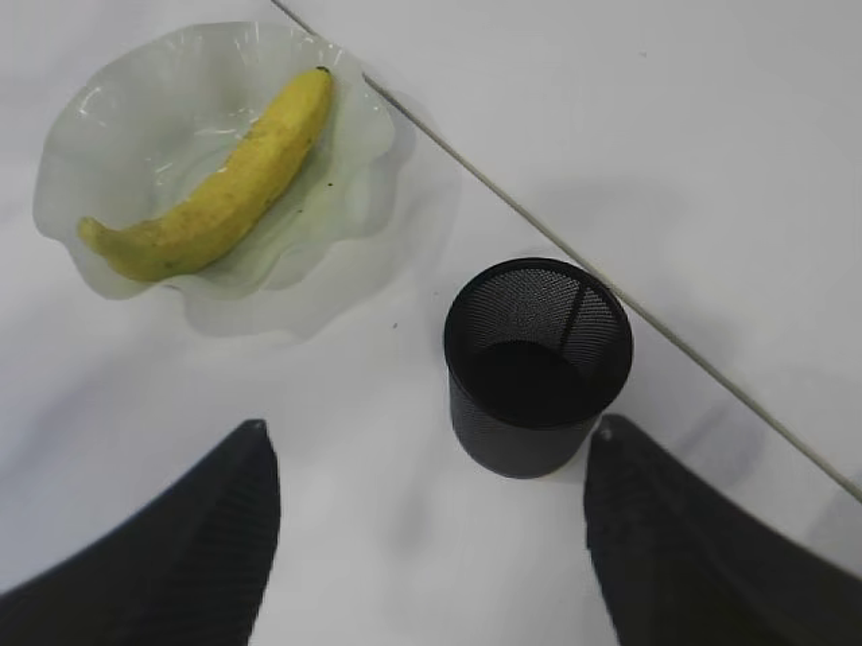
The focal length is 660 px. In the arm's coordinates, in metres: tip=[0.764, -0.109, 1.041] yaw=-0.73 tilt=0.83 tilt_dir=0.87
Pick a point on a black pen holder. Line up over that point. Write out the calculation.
Black pen holder: at (539, 365)
Spot straight below the gripper: (438, 531)
Error right in the image ≈ 0.061 m
Error up in the image ≈ 0.091 m
Image right, in the arm's axes = (cos(yaw), sin(yaw)) = (cos(-0.73), sin(-0.73)) = (0.745, -0.667)
Image up, in the arm's axes = (-sin(yaw), cos(yaw)) = (0.667, 0.745)
Move = error right × image right + error up × image up = 0.061 × (0.745, -0.667) + 0.091 × (0.667, 0.745) = (0.106, 0.027) m
New position = tip + move = (0.764, -0.109) + (0.106, 0.027) = (0.870, -0.082) m
Distance to move = √(0.106² + 0.027²) = 0.109 m
Lined up to begin with (within 0.02 m)? 0.109 ≥ 0.02, so no
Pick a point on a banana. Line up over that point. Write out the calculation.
Banana: at (217, 189)
Spot straight below the gripper: (438, 531)
Error right in the image ≈ -0.135 m
Error up in the image ≈ 0.208 m
Image right, in the arm's axes = (cos(yaw), sin(yaw)) = (cos(-0.73), sin(-0.73)) = (0.745, -0.667)
Image up, in the arm's axes = (-sin(yaw), cos(yaw)) = (0.667, 0.745)
Move = error right × image right + error up × image up = -0.135 × (0.745, -0.667) + 0.208 × (0.667, 0.745) = (0.038, 0.245) m
New position = tip + move = (0.764, -0.109) + (0.038, 0.245) = (0.802, 0.136) m
Distance to move = √(0.038² + 0.245²) = 0.248 m
Lined up to begin with (within 0.02 m)? 0.248 ≥ 0.02, so no
